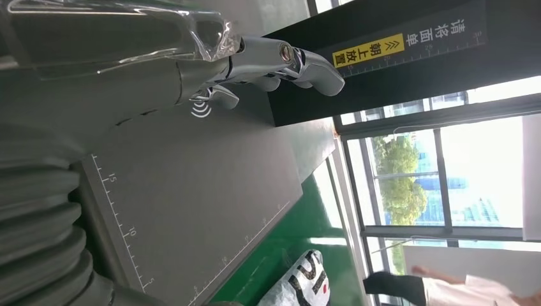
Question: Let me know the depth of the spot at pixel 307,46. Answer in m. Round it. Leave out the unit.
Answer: 0.39

